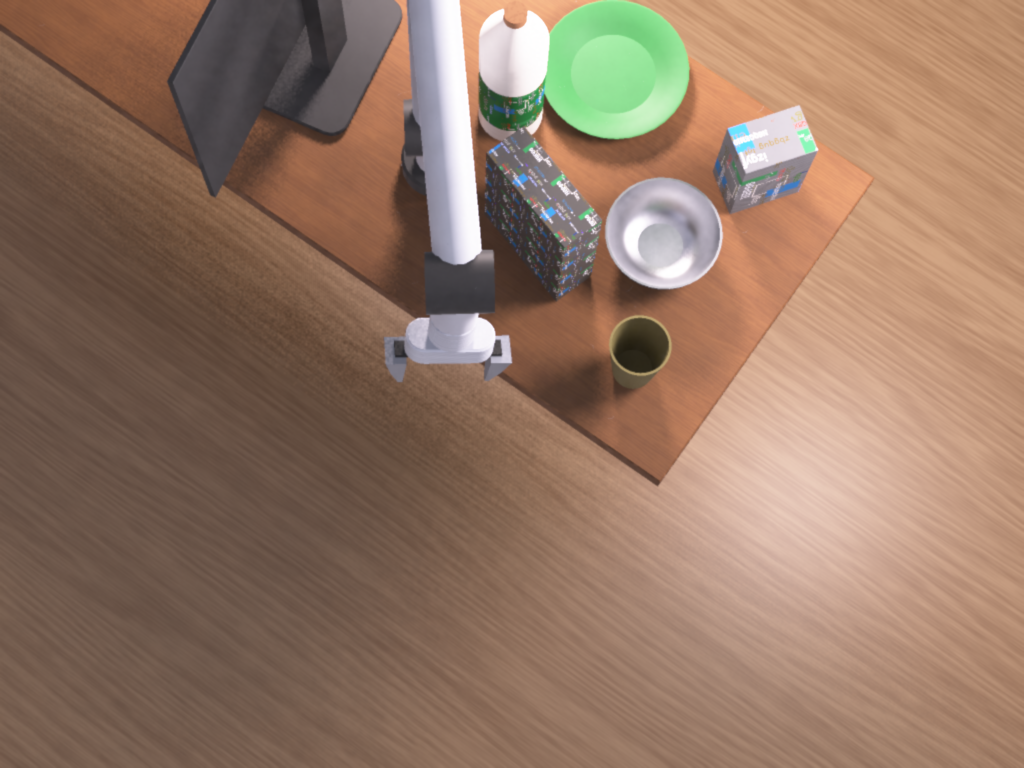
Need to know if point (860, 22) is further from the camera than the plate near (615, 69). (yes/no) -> yes
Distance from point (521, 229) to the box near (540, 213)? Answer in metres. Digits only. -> 0.12
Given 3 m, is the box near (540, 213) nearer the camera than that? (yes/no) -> yes
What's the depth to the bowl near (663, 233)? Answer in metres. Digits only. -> 2.56
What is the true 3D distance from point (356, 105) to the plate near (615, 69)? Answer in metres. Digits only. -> 0.36
